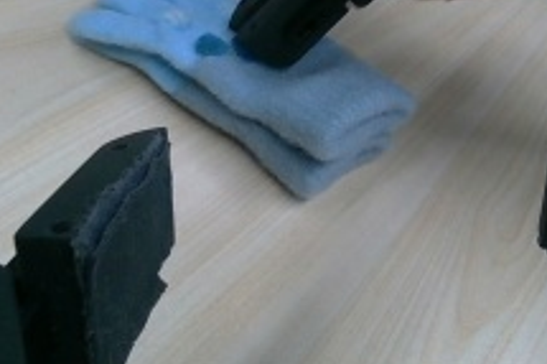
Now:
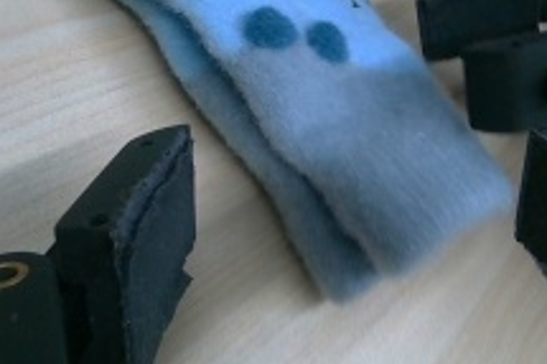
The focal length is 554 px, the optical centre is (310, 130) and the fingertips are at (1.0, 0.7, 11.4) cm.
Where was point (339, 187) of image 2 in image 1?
[276, 116]
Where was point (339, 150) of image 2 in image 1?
[270, 96]
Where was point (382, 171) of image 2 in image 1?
[297, 98]
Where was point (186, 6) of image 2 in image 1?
[156, 47]
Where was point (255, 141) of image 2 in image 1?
[222, 111]
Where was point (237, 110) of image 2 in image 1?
[207, 97]
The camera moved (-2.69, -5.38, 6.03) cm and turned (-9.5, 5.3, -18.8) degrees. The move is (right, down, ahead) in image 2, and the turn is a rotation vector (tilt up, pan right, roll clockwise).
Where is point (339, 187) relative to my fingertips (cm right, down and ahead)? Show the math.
Match in image 1: (276, 116)
Lens distortion: small
Without the rotation = (276, 116) rotated by (9.5, -5.3, 18.8) degrees = (246, 5)
Parallax in y = 5 - 187 = -182 px
Pixels from centre = 5 - 130 = -125 px
Depth = (focal length · move down - pixels from centre · move ahead) / parallax = (554 · (-5.38) - (-125) · 6.03) / (-182) = (-2980.52 - (-753.75)) / (-182) = -2226.77 / (-182) = 12.2 cm
Right of the camera = (x - centre x) · depth / focal length = (339 - 310) · 12.2 / 554 = 0.6 cm
Down from the camera = (y - centre y) · depth / focal length = (187 - 130) · 12.2 / 554 = 1.3 cm
From the fingertips = (right, down, depth) - fingertips = (0.6, 1.3, 12.2) - (1.0, 0.7, 11.4) = (-0.4, 0.6, 0.8) cm
Is that point where the fingertips would close? maybe
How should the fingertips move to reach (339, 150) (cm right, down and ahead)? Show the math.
Match in image 1: (270, 96)
Lens distortion: small
Without the rotation = (270, 96) rotated by (9.5, -5.3, 18.8) degrees = (246, -17)
Parallax in y = -17 - 150 = -167 px
Pixels from centre = -17 - 130 = -147 px
Depth = (focal length · move down - pixels from centre · move ahead) / parallax = (554 · (-5.38) - (-147) · 6.03) / (-167) = (-2980.52 - (-886.41)) / (-167) = -2094.11 / (-167) = 12.5 cm
Right of the camera = (x - centre x) · depth / focal length = (339 - 310) · 12.5 / 554 = 0.7 cm
Down from the camera = (y - centre y) · depth / focal length = (150 - 130) · 12.5 / 554 = 0.5 cm
From the fingertips = (right, down, depth) - fingertips = (0.7, 0.5, 12.5) - (1.0, 0.7, 11.4) = (-0.3, -0.2, 1.1) cm
Is that point where the fingertips would close? maybe
